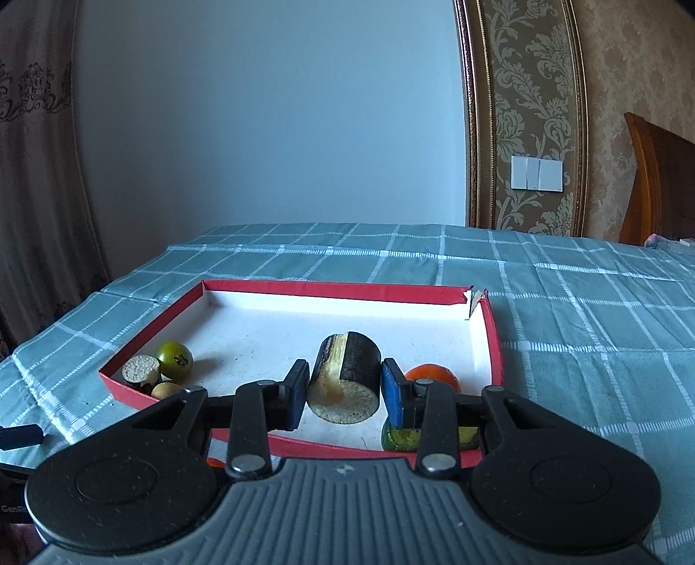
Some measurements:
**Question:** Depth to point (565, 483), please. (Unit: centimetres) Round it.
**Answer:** 4

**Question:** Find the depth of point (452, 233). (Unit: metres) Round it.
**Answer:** 0.57

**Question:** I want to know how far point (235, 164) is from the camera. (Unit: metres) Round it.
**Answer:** 0.83

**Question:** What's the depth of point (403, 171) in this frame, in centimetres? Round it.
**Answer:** 82

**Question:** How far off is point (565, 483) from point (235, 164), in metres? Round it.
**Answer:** 0.94

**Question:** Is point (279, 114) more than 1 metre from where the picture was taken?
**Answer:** no

